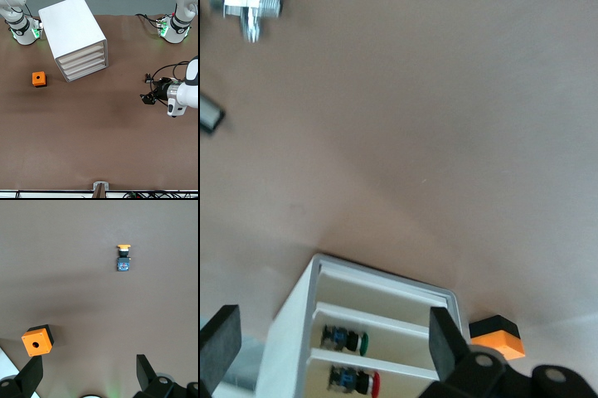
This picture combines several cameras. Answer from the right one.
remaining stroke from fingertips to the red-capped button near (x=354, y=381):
0.301 meters
